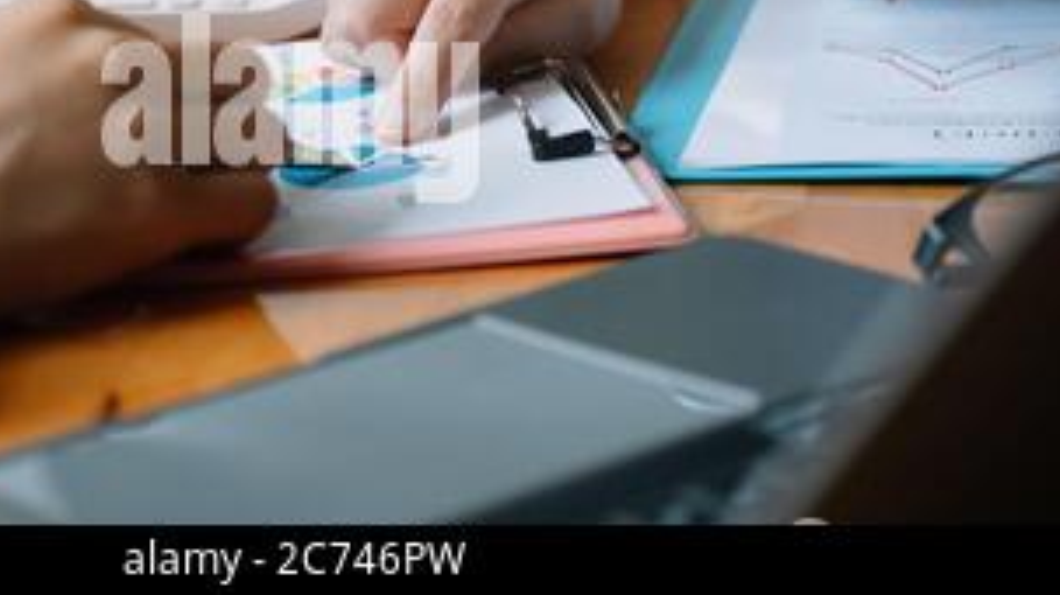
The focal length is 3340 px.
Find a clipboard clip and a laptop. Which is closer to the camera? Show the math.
Clipboard clip: at (582, 96), depth ≈ 103.4 cm
Laptop: at (613, 407), depth ≈ 80.4 cm
Depths: 80.4 < 103.4
Closer: laptop
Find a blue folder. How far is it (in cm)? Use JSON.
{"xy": [704, 75], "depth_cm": 108.8}
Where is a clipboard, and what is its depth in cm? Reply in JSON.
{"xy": [369, 257], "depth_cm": 90.6}
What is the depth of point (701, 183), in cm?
97.4
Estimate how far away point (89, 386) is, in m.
0.832
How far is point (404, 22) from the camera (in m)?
1.075
